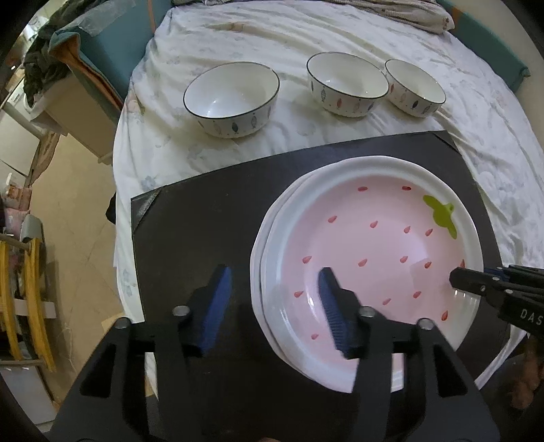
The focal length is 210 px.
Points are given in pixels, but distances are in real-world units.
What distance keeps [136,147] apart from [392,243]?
32.7cm

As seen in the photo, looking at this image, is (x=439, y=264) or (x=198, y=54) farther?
(x=198, y=54)

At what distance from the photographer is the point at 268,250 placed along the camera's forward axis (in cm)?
14.2

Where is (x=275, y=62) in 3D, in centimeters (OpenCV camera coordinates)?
(0.4, -26.4, 28.3)

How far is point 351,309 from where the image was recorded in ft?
0.265

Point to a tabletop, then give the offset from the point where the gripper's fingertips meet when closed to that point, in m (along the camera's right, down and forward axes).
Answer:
(306, 41), offset (0.065, -0.383, 0.168)

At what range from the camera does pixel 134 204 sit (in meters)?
0.211

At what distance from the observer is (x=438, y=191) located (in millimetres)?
143

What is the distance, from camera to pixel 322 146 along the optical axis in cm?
23.1

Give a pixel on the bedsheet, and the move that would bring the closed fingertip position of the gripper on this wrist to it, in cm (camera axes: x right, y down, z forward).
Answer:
[272,41], offset (-0.2, -38.2, 17.1)

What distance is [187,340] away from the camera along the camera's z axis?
6.2 centimetres

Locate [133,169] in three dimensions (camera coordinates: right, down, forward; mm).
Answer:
(-183, -63, 225)

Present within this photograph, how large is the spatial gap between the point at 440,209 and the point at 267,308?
170mm

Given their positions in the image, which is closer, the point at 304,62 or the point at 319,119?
the point at 319,119

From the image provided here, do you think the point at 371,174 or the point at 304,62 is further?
the point at 304,62

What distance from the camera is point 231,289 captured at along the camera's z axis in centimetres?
18.4

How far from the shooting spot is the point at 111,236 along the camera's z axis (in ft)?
2.246

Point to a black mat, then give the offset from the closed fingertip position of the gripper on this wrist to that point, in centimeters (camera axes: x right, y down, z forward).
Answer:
(204, 218), offset (-7.0, -3.5, 7.5)

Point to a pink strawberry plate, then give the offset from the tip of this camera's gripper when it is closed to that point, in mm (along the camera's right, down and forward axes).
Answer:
(371, 252), offset (85, -5, 36)

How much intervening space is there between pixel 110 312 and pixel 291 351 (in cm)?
86.8

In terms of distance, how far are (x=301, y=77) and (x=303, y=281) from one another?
0.290m
